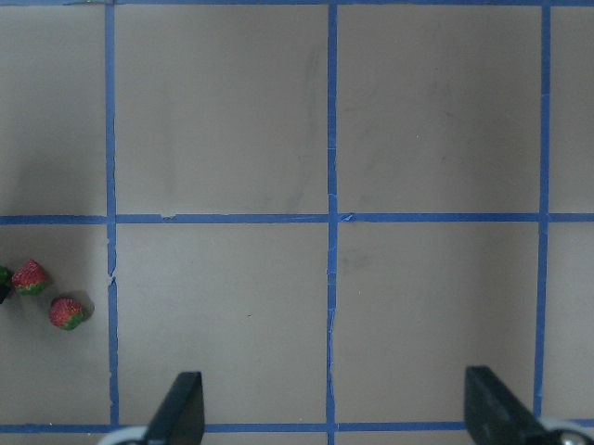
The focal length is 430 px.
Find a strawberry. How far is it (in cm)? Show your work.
Pixel: (30, 280)
Edge pixels: (19, 269), (40, 290)
Size in the image = sqrt((40 - 19)^2 + (290 - 269)^2) = 30 px
True size ≈ 3.1 cm
Distance from the camera = focal length * true size / size in the image = 430 * 3.1 / 30 = 44.4 cm
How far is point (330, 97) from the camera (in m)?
0.469
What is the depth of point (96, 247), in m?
0.473
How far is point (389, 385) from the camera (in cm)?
48.7
